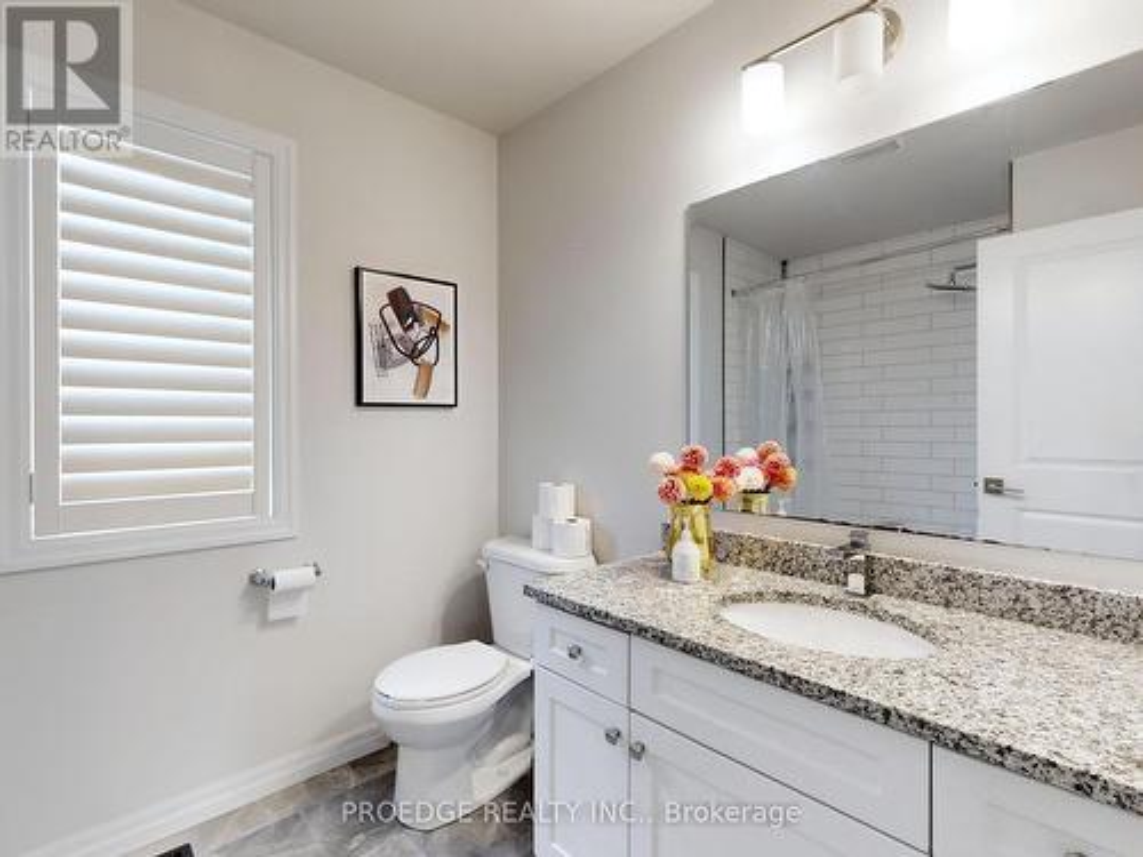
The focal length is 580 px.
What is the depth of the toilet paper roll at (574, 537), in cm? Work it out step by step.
Edge pixels: (573, 517), (573, 558)
Physical size: about 14.6 cm
Size in pixels = 558 - 517 = 41 px
Distance = focal length * physical size / size in pixels = 580 * 14.6 / 41 = 206.5 cm
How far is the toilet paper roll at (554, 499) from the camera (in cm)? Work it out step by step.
Edge pixels: (555, 483), (555, 521)
Physical size: about 14.0 cm
Size in pixels = 521 - 483 = 38 px
Distance = focal length * physical size / size in pixels = 580 * 14.0 / 38 = 213.7 cm
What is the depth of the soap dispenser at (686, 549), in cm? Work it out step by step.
Edge pixels: (685, 522), (687, 584)
Physical size: about 15.5 cm
Size in pixels = sqrt((687 - 685)^2 + (584 - 522)^2) = 62 px
Distance = focal length * physical size / size in pixels = 580 * 15.5 / 62 = 145.0 cm
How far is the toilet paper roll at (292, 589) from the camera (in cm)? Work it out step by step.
Edge pixels: (292, 567), (292, 620)
Physical size: about 17.5 cm
Size in pixels = 620 - 567 = 53 px
Distance = focal length * physical size / size in pixels = 580 * 17.5 / 53 = 191.5 cm
